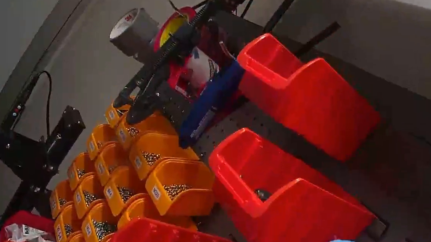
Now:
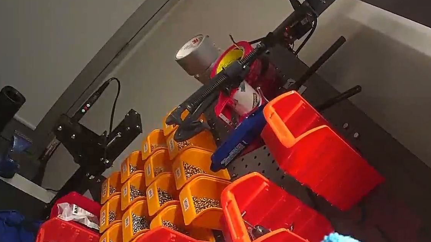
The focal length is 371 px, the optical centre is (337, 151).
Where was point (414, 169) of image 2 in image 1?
[411, 103]
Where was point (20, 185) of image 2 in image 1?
out of view
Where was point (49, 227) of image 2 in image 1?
out of view
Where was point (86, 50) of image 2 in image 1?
[3, 67]
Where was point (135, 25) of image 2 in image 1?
[52, 31]
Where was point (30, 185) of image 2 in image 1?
out of view
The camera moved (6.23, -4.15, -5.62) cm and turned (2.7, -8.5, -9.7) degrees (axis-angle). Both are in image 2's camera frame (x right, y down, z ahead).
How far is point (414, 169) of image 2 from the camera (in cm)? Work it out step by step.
Same point in image 1: (411, 103)
Lens distortion: small
Without the rotation = (411, 103) rotated by (-2.7, 8.5, 9.7) degrees = (476, 137)
Disparity in x = 476 - 414 = 62 px
Pixels from centre = 476 - 337 = 139 px
Depth = (focal length · move right - pixels from centre · move ahead) / disparity = (371 · 6.23 - 139 · (-5.62)) / 62 = (2311.33 - (-781.18)) / 62 = 3092.51 / 62 = 49.9 cm
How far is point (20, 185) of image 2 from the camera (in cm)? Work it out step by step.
Same point in image 1: out of view, so can't triangulate
Estimated depth ≈ 83.5 cm
